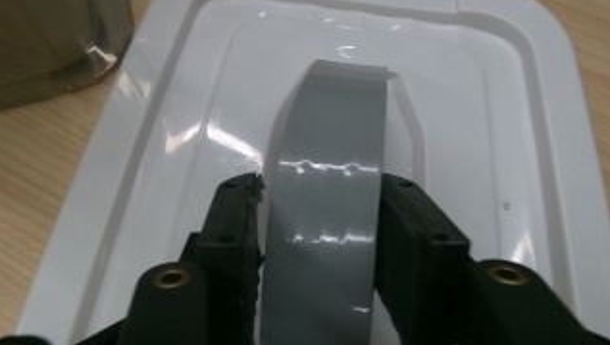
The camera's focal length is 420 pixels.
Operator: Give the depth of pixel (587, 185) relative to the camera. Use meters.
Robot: 0.152m.
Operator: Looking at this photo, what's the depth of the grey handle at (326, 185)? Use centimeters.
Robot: I'd estimate 8.5cm.
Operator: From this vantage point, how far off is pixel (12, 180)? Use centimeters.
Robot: Depth: 13.9cm.
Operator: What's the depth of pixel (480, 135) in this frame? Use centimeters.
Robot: It's roughly 16.2cm from the lens.
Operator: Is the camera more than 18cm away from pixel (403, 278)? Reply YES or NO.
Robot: NO
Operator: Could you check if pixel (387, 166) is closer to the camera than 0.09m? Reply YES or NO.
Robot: NO
